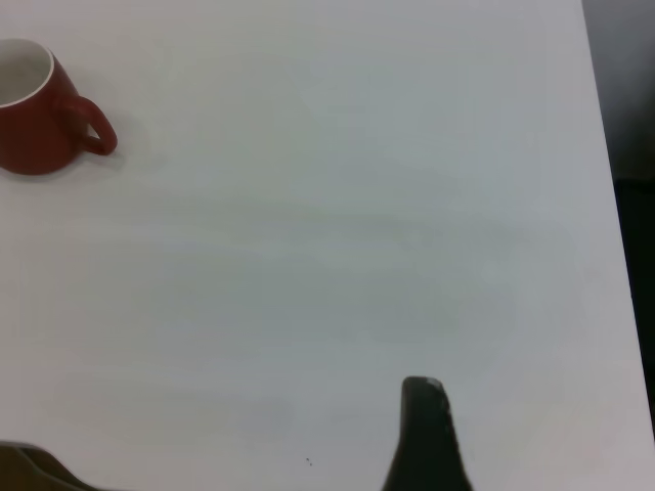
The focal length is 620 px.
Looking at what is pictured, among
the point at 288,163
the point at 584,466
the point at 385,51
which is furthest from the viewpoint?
the point at 385,51

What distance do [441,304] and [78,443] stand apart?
28.9 cm

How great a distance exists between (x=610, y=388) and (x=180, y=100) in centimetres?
44.8

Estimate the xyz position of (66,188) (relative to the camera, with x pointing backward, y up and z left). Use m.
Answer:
(-0.548, 0.054, 0.224)

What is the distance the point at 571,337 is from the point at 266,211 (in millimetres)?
268

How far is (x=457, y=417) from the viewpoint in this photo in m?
0.456

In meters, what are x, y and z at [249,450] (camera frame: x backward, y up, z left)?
(-0.444, -0.142, 0.052)

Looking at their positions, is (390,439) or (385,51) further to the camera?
(385,51)

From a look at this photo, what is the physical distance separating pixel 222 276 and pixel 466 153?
0.248 m

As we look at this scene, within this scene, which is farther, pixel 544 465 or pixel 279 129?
pixel 279 129

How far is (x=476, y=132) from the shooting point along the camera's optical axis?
1.917 feet

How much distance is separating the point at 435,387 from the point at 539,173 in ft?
0.746

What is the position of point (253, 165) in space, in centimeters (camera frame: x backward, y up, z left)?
(-56.3, 7.8, 6.2)

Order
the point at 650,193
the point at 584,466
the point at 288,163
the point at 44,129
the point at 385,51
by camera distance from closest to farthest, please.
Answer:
1. the point at 584,466
2. the point at 44,129
3. the point at 288,163
4. the point at 385,51
5. the point at 650,193

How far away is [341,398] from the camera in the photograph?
46.2 centimetres

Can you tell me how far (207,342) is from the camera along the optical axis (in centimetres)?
48.2

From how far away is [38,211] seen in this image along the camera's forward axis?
53.7cm

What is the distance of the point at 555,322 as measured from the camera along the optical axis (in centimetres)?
49.3

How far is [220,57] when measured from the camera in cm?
62.6

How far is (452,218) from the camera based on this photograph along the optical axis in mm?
539

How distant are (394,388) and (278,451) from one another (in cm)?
9.6

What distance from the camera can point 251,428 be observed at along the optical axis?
0.451 m
